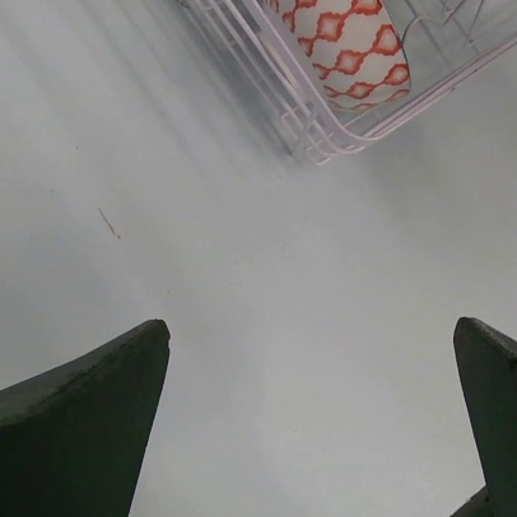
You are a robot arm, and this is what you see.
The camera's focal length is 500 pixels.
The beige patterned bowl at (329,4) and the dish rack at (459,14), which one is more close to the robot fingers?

beige patterned bowl

